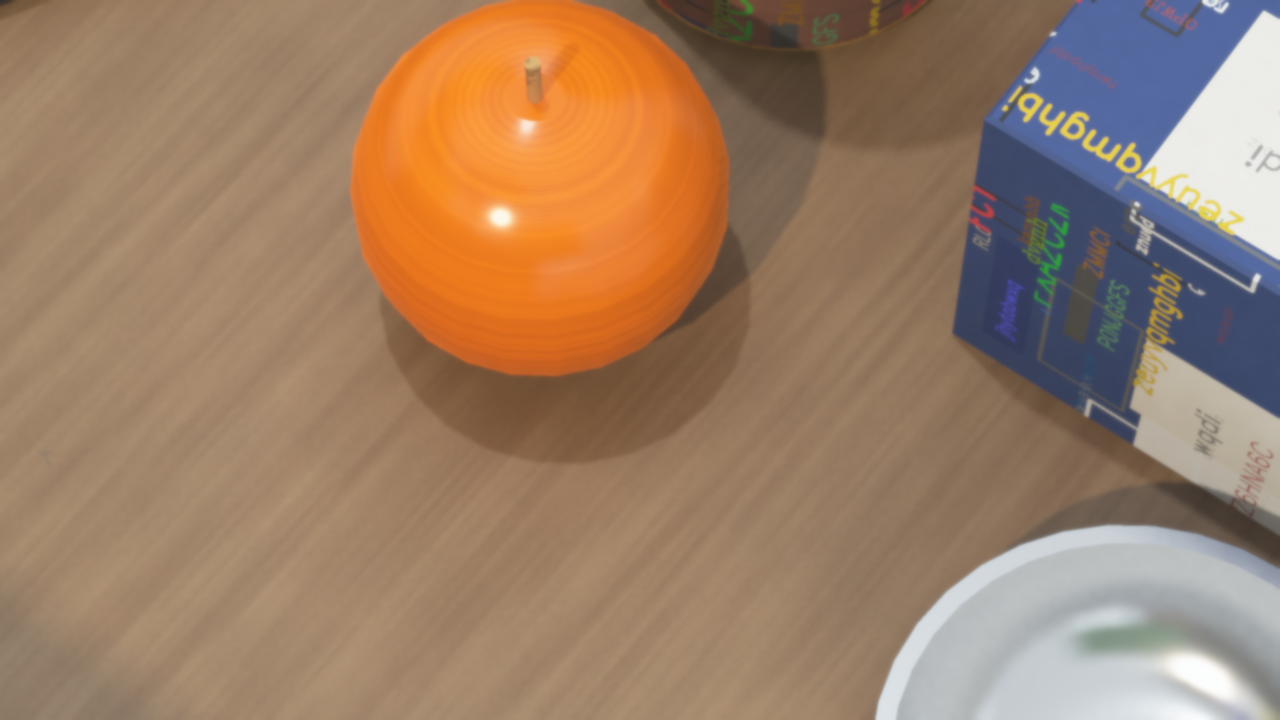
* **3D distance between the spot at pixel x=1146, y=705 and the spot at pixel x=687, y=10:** 5.8 inches.
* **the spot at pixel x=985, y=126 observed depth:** 21.6 inches.
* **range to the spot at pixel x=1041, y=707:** 22.7 inches.
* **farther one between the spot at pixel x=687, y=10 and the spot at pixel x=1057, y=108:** The spot at pixel x=687, y=10.
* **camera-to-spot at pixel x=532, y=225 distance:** 22.2 inches.
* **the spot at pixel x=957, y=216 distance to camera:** 24.5 inches.
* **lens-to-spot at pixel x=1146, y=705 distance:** 22.7 inches.
